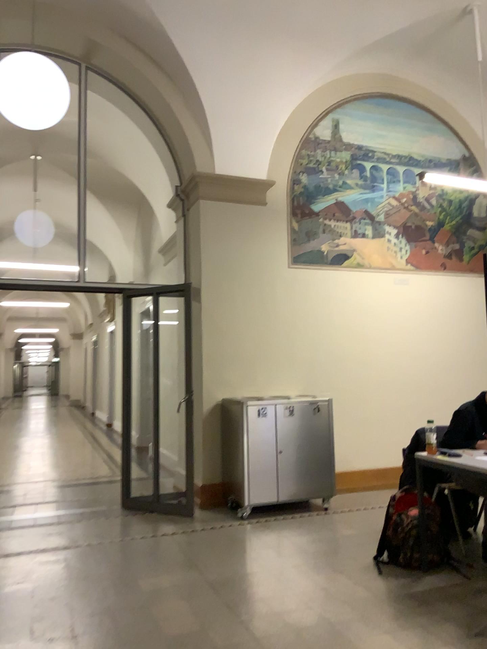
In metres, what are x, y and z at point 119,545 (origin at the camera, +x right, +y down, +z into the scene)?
(-0.88, 1.63, 3.86)

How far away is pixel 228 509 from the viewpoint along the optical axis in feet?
15.5

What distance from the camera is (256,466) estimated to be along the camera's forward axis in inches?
184

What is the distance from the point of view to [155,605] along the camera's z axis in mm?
2861

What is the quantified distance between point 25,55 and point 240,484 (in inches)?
142

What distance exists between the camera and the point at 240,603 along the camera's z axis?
2.86m

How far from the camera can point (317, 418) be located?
4.99 metres

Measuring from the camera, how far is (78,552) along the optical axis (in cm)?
371

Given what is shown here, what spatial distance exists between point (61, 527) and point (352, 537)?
2.28 metres

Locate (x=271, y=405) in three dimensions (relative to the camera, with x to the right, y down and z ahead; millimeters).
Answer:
(256, 780, 4762)

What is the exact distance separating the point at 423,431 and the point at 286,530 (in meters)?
1.27

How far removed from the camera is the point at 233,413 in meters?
4.95

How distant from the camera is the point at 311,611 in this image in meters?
2.76

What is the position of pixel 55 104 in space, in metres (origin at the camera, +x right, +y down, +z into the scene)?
(-1.21, -1.39, 3.50)

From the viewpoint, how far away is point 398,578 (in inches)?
124

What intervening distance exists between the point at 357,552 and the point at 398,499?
1.45 feet
